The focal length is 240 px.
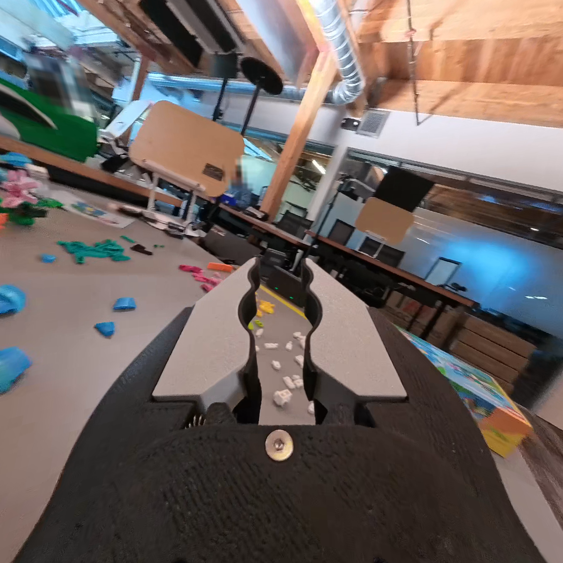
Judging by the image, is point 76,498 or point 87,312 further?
point 87,312

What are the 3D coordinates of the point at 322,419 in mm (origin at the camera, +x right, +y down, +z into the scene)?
(42, 141, 242)

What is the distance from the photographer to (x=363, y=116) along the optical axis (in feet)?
12.590

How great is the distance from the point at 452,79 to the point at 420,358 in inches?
184.66

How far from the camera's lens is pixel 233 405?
75mm

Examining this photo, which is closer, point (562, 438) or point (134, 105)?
point (134, 105)

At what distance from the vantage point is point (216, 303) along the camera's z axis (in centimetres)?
9.7

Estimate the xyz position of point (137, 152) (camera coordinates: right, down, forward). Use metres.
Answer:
(-0.467, -0.418, 0.767)

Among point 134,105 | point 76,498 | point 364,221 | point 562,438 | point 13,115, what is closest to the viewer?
point 76,498

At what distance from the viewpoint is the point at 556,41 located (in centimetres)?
227.1

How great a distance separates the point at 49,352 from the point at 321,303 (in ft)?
0.773

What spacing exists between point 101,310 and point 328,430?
30.7 centimetres

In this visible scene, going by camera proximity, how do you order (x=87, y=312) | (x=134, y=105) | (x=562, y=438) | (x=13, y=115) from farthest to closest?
1. (x=562, y=438)
2. (x=134, y=105)
3. (x=13, y=115)
4. (x=87, y=312)

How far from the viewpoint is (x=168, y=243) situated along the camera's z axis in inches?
24.50

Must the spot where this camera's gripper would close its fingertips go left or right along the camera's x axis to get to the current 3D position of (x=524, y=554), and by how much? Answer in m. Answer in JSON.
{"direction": "right", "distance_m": 0.041}

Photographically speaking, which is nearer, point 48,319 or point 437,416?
point 437,416

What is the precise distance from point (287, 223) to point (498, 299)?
2.877 meters

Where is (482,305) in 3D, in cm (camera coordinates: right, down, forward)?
(265.5, 32.0, 312.5)

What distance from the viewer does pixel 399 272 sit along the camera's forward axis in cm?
157.1

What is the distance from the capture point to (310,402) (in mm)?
271

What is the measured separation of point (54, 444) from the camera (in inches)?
5.56

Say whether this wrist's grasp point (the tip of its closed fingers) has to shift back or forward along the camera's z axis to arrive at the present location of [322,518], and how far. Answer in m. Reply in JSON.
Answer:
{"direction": "back", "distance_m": 0.113}

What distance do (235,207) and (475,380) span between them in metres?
2.657

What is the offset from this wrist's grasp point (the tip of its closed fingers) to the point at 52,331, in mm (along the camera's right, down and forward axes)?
(-209, 59, 63)

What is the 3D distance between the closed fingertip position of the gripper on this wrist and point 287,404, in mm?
177

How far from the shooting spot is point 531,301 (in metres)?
2.870

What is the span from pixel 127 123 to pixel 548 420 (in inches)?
187.82
